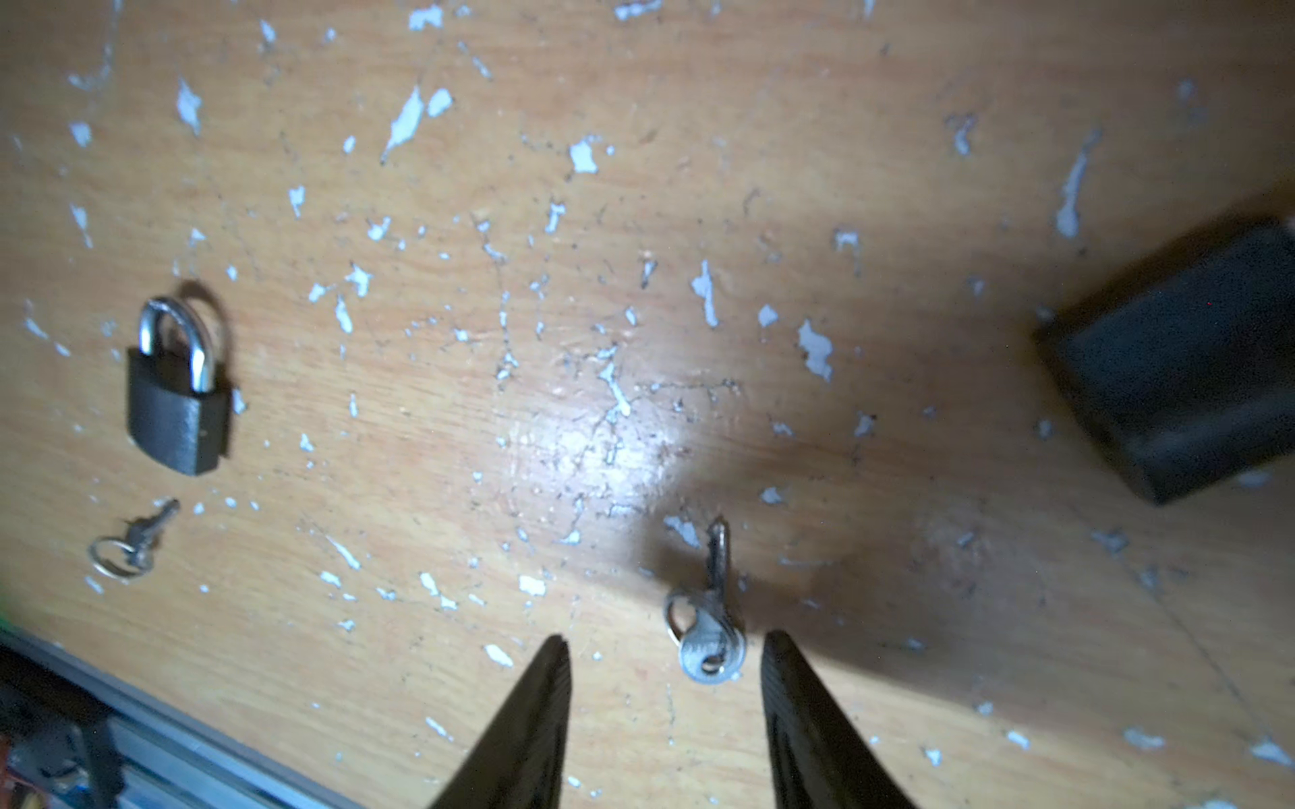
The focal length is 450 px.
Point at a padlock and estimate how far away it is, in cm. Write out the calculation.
Location: (177, 397)
Edge pixels: (179, 300), (179, 471)
Apparent size = 471 − 300 = 171 px
Real size ≈ 5.2 cm
Depth = focal length × real size ÷ apparent size = 450 × 5.2 ÷ 171 = 13.7 cm
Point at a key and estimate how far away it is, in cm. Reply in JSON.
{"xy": [712, 642], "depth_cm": 10.6}
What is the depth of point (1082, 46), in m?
0.069
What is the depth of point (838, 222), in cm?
8.5
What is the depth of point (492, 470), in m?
0.122
